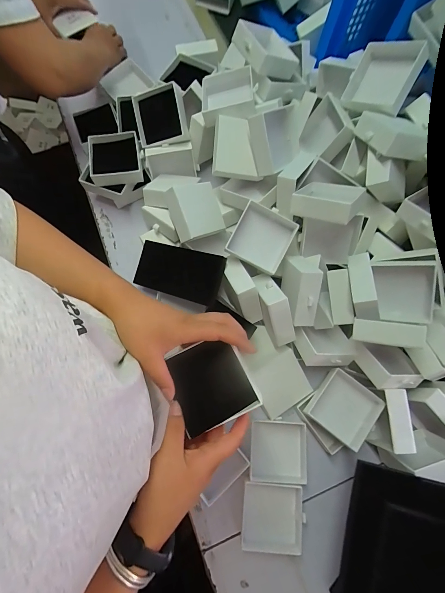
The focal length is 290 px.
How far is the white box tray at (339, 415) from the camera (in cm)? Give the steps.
Edge pixels: (316, 390), (371, 429)
Real size ≈ 10.7 cm
Size in pixels = √((371 - 316)² + (429 - 390)²) = 67 px
Distance = focal length · real size / size in pixels = 290 · 10.7 / 67 = 46.3 cm
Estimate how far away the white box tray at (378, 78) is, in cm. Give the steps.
Edge pixels: (341, 104), (426, 41)
Real size ≈ 16.9 cm
Size in pixels = √((426 - 341)² + (104 - 41)²) = 106 px
Distance = focal length · real size / size in pixels = 290 · 16.9 / 106 = 46.2 cm
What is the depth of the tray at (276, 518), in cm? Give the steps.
Edge pixels: (272, 484), (272, 554)
Real size ≈ 10.7 cm
Size in pixels = 554 - 484 = 70 px
Distance = focal length · real size / size in pixels = 290 · 10.7 / 70 = 44.3 cm
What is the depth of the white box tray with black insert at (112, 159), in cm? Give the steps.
Edge pixels: (88, 159), (141, 159)
Real size ≈ 9.8 cm
Size in pixels = 141 - 88 = 53 px
Distance = focal length · real size / size in pixels = 290 · 9.8 / 53 = 53.6 cm
